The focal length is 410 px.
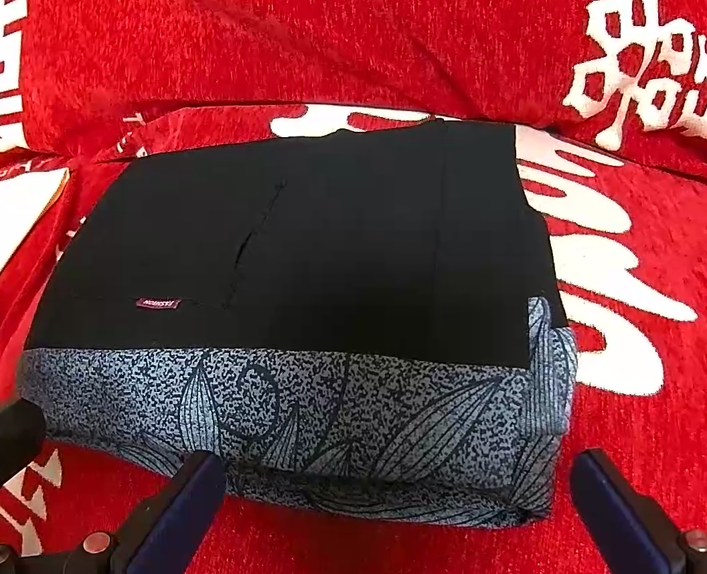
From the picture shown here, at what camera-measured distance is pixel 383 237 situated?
16.6 centimetres

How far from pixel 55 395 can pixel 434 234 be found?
0.181 meters

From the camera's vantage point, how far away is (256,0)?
0.938 feet

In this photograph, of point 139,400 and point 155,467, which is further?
point 155,467

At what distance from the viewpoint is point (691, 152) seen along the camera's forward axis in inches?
11.33

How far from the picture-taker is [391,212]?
176 mm

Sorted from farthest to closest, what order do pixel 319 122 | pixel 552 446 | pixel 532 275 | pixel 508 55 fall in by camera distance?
pixel 319 122
pixel 508 55
pixel 532 275
pixel 552 446

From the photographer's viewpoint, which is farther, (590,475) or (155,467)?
(155,467)

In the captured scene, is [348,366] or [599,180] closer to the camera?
[348,366]

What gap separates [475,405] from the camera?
11.7 cm

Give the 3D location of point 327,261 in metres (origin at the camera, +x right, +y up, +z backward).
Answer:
(-0.010, 0.010, -0.161)

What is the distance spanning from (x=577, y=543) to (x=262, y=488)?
0.138 meters

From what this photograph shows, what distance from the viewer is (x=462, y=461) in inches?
4.34

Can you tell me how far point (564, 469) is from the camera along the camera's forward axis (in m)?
0.152

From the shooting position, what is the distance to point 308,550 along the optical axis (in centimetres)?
14.7

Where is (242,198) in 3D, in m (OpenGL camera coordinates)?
(-0.055, 0.045, -0.197)

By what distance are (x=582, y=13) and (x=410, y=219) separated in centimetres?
26.7

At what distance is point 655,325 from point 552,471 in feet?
0.456

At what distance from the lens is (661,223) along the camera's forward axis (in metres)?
0.255

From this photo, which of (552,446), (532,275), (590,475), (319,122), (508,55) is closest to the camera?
(590,475)

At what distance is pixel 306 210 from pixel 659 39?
0.328 meters

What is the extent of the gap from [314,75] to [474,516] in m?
0.359

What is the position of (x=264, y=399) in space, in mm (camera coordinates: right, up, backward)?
(-30, -37, -131)
